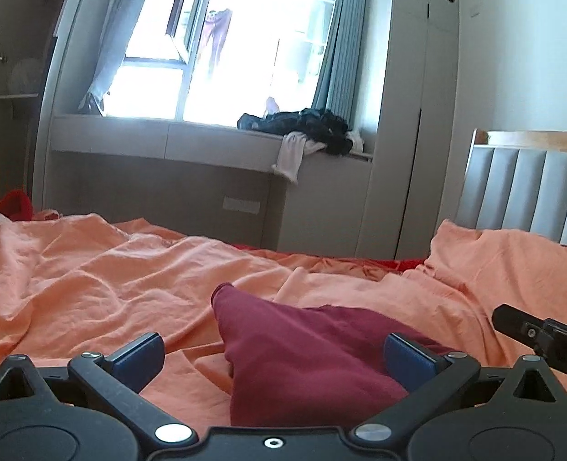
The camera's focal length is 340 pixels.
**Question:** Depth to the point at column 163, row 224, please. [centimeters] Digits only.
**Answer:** 233.7

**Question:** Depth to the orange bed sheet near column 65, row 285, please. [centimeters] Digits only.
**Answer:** 43.6

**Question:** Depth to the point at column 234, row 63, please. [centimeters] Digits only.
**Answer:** 241.1

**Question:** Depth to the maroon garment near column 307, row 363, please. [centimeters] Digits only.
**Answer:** 23.3

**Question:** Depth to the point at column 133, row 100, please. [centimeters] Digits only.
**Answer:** 223.9

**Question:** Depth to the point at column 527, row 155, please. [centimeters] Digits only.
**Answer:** 115.5

